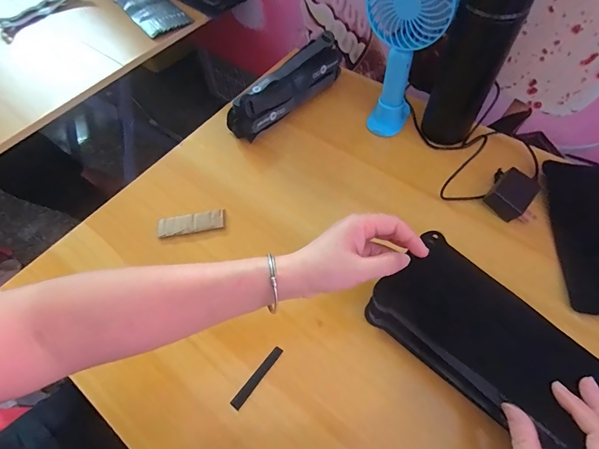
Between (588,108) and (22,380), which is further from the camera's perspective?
(588,108)

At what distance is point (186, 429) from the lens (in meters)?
0.33

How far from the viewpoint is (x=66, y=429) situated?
38.5 centimetres

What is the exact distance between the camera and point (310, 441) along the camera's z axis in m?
0.33

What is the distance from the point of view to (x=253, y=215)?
45.5 cm

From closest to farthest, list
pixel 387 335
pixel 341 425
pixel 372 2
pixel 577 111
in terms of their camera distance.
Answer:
pixel 341 425 → pixel 387 335 → pixel 372 2 → pixel 577 111

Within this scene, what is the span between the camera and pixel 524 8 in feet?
1.18

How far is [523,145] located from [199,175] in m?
0.49

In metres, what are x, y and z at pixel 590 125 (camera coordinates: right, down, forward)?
(0.413, -0.141, 0.480)

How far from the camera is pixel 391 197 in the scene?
471 millimetres

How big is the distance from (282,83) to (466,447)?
1.643ft

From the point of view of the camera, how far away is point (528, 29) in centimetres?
45.0

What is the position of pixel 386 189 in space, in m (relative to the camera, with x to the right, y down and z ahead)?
(0.122, -0.050, 0.475)

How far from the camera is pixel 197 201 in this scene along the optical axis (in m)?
0.54

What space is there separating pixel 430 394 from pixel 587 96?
0.45 metres

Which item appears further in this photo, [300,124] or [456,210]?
[300,124]

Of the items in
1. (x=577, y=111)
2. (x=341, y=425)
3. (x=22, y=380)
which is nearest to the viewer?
(x=22, y=380)

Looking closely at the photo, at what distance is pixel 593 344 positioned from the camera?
356mm

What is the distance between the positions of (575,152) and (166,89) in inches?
41.97

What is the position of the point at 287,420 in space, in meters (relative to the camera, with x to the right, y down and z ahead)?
(-0.012, 0.194, 0.334)

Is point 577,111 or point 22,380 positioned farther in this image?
point 577,111

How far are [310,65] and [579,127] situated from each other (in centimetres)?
40.5

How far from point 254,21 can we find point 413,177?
567 millimetres
